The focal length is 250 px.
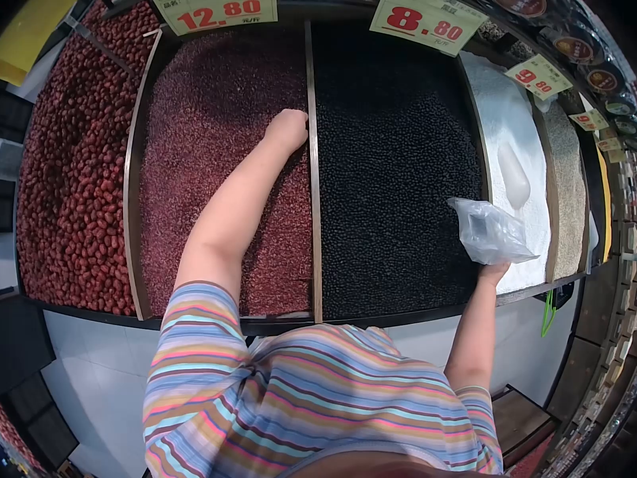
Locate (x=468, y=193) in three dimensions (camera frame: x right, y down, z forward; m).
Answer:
(0.326, -0.101, 0.453)

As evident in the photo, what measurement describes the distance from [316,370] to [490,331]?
35.4cm

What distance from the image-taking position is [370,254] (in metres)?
0.484

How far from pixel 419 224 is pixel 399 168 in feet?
0.378

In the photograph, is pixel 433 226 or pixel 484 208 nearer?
pixel 484 208

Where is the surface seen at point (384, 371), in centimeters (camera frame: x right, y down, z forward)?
(8.6, 16.7, 27.0)

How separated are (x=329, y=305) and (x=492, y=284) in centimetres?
36.2

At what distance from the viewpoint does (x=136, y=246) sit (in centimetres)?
42.0

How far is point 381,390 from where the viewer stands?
8.98 inches

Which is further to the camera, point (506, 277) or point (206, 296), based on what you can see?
point (506, 277)

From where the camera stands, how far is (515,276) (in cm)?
54.0

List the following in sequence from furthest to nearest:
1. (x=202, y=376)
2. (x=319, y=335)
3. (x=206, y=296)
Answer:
(x=319, y=335) → (x=206, y=296) → (x=202, y=376)

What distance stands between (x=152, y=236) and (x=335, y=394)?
0.464 m

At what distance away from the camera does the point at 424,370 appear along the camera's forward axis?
10.74 inches

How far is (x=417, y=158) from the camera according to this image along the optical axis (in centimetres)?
43.2

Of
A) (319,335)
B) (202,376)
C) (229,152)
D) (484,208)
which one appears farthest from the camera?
(229,152)

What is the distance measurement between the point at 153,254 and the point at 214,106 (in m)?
0.330

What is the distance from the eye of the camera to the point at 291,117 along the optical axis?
15.36 inches

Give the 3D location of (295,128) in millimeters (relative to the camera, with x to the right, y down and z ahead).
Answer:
(-38, -189, 389)

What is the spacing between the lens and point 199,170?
433 millimetres

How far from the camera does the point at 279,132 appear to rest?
0.374 meters

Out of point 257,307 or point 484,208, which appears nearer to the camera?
point 484,208

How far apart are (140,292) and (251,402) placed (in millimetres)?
416
